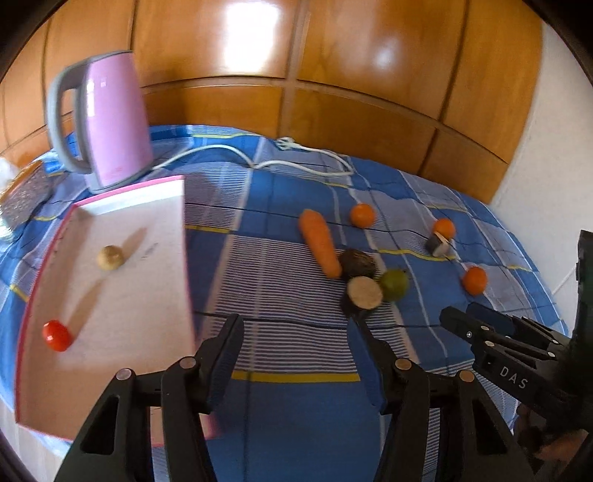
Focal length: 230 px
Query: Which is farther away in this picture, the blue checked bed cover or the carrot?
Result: carrot
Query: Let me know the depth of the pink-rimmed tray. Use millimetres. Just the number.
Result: 151
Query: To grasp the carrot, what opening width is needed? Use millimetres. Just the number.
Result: 25
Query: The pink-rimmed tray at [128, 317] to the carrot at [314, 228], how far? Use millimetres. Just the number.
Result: 204
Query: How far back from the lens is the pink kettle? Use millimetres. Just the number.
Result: 228
